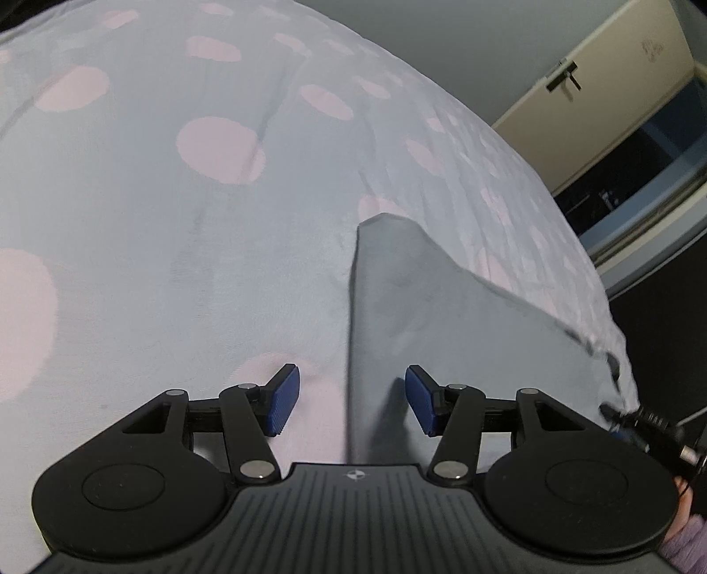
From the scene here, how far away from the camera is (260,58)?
0.30m

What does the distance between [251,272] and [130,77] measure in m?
0.21

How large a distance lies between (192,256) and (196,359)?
53 millimetres

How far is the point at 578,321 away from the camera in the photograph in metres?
0.47

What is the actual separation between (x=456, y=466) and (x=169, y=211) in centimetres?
17.2

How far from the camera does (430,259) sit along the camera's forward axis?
25.4cm

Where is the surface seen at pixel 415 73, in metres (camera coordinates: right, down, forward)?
(0.172, -0.635, 0.772)

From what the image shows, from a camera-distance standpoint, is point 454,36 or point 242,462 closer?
point 242,462

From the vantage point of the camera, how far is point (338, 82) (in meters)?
0.38

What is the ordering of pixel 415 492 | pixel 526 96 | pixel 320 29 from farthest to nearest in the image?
pixel 526 96 > pixel 320 29 > pixel 415 492

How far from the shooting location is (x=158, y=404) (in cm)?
8.4

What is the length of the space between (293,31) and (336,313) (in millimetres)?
524

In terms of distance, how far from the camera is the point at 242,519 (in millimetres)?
46

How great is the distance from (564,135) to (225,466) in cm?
225.9

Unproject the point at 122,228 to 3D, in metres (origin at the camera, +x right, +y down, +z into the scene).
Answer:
(-0.115, -0.034, 0.132)

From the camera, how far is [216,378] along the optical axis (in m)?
0.13

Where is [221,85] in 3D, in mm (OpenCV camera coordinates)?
(-118, -186, 230)

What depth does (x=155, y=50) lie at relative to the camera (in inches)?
8.05

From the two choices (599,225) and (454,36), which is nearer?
(454,36)

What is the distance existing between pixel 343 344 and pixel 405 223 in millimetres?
126

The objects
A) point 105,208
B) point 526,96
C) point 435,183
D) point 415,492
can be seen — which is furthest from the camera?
point 526,96

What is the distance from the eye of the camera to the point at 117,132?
0.493ft

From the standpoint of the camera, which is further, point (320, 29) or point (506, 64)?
point (506, 64)
